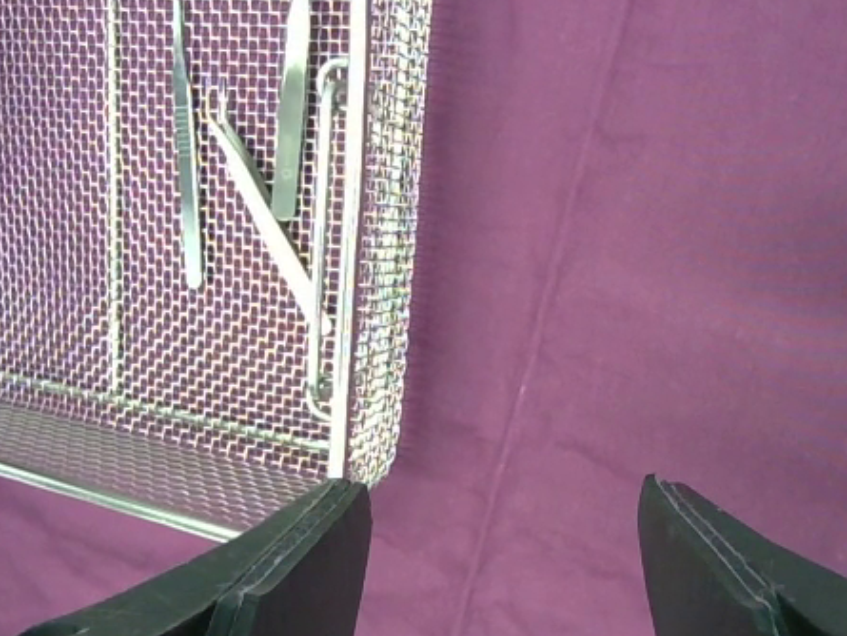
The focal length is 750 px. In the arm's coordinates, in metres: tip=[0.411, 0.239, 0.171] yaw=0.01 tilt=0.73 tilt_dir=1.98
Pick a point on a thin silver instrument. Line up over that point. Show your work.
Thin silver instrument: at (294, 80)
Going straight down, the gripper lands at: (630, 360)
Offset right in the picture ≈ -0.144 m
Offset up in the picture ≈ 0.112 m
Picture right, in the arm's axes = (cos(yaw), sin(yaw)) = (cos(0.01), sin(0.01)) = (1.000, 0.010)
Picture up, in the arm's axes = (-sin(yaw), cos(yaw)) = (-0.010, 1.000)
Move = offset right × picture right + offset up × picture up = -0.144 × (1.000, 0.010) + 0.112 × (-0.010, 1.000) = (-0.145, 0.111) m
Goal = tip + move = (0.411, 0.239) + (-0.145, 0.111) = (0.266, 0.350) m
Distance to move = √((-0.145)² + 0.111²) = 0.183 m
Lined up before the move (within 0.02 m)? 0.183 ≥ 0.02, so no
